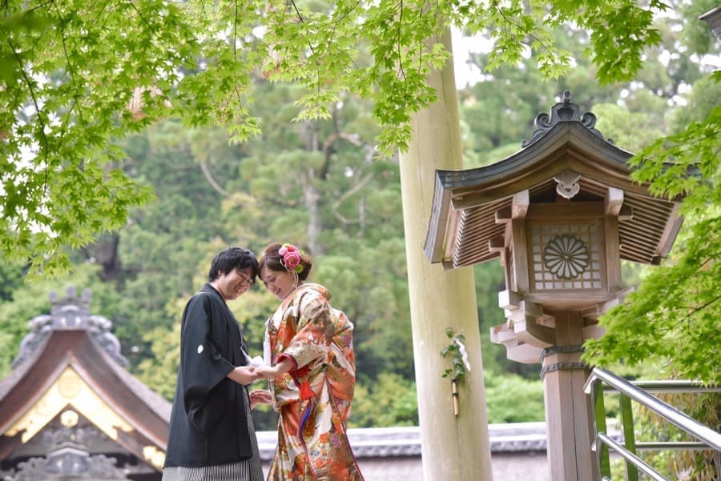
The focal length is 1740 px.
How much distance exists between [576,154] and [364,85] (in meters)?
0.96

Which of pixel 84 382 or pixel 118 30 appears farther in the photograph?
pixel 84 382

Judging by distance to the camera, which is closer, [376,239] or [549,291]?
[549,291]

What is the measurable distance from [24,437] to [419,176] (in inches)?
251

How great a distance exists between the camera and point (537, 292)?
24.5 ft

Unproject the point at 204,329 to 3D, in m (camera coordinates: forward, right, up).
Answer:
(6.85, -0.62, -0.35)

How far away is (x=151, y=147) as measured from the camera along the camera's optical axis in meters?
35.7

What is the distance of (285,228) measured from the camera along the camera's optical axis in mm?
31539

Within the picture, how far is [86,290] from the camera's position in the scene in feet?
54.4

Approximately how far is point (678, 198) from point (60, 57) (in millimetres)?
2625

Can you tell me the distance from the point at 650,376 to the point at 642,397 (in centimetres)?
1030

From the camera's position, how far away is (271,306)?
30289 mm

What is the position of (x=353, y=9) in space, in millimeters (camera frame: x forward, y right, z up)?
(7515, -29, 1002)

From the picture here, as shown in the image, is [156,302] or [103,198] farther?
[156,302]

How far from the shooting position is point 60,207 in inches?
268

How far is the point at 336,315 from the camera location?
723 cm

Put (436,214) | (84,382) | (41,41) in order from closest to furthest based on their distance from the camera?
1. (41,41)
2. (436,214)
3. (84,382)

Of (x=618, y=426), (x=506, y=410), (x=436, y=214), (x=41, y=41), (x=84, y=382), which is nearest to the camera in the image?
(x=41, y=41)

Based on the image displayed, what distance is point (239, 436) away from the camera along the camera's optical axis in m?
6.87

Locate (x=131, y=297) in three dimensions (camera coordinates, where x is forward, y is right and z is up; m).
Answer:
(33.56, -4.42, -1.10)

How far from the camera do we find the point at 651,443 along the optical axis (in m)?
6.13

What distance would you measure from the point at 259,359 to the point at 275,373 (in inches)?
19.9

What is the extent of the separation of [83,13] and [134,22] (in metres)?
0.21
